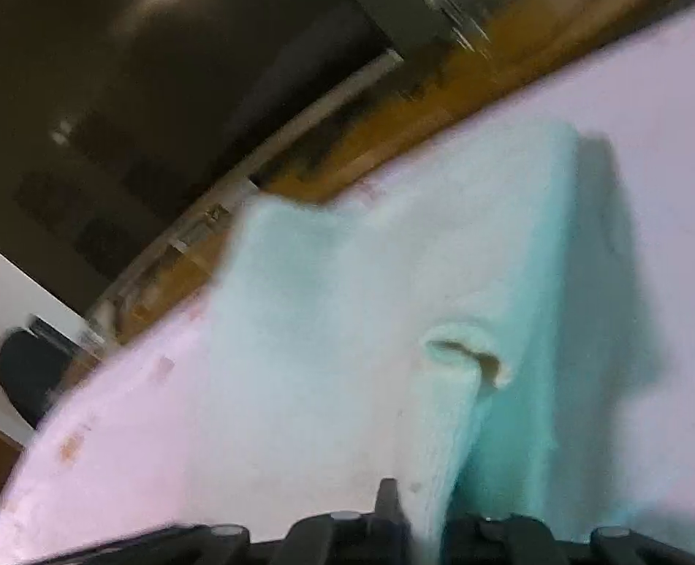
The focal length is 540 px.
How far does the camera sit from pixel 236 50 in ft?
2.752

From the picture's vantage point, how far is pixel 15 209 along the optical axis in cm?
121.4

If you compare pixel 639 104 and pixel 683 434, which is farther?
pixel 639 104

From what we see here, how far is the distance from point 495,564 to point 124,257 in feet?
4.314

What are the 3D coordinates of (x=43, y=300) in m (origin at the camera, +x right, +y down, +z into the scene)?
(-1.209, 0.025, 1.935)

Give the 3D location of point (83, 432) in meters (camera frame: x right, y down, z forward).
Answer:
(-0.326, 0.168, 0.595)

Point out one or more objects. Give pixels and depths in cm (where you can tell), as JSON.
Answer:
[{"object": "large dark television", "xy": [140, 50], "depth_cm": 86.2}, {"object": "pale garment", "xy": [433, 307]}]

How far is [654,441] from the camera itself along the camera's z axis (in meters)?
0.132

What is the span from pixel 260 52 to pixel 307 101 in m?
0.117

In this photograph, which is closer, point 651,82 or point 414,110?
point 651,82

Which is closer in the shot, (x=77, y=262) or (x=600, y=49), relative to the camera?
(x=600, y=49)

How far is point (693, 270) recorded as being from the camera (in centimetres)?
15.9

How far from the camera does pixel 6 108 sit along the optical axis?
988 mm

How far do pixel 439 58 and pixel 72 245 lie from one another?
3.204ft

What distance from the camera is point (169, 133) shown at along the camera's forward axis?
98.5 cm

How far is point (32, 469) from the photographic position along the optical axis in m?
0.715

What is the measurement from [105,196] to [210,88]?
1.314 ft

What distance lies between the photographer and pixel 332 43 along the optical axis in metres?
0.802
